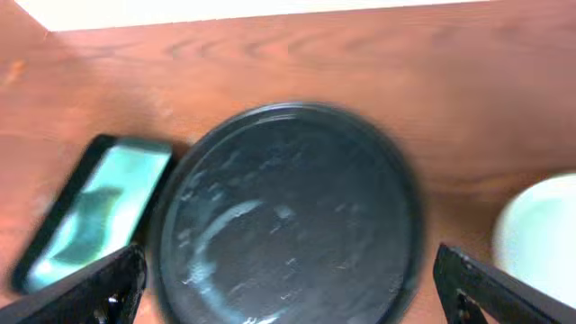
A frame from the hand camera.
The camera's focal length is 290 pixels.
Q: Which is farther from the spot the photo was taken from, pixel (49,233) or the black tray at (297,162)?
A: pixel (49,233)
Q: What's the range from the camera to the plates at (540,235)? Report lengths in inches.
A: 11.0 inches
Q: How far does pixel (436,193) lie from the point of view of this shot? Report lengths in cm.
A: 33.8 centimetres
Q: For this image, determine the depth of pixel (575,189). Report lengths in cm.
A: 27.9 centimetres
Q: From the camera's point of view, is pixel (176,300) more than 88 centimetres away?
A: no
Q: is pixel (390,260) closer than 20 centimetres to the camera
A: no
